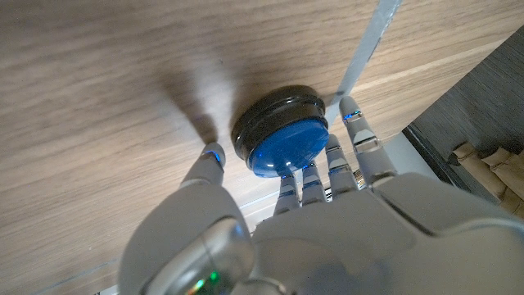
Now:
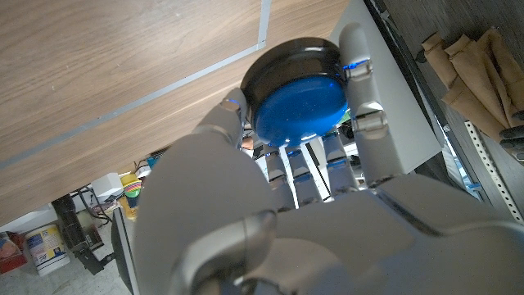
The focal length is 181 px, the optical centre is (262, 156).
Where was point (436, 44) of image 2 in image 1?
[470, 153]
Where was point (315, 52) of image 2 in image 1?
moved
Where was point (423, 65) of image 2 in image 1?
[458, 168]
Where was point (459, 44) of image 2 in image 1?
[499, 156]
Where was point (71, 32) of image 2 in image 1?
[123, 217]
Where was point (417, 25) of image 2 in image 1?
[442, 132]
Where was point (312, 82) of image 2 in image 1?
moved
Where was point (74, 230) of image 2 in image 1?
out of view
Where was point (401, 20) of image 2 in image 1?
[424, 126]
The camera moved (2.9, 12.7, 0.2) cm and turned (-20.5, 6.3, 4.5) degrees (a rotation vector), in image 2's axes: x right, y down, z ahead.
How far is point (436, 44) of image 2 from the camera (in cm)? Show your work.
Same point in image 1: (470, 153)
Lens distortion: small, but non-square pixels can throw off triangulation
Estimated depth: about 122.8 cm
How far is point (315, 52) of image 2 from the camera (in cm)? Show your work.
Same point in image 1: it moved, so can't triangulate
Estimated depth: about 10.8 cm
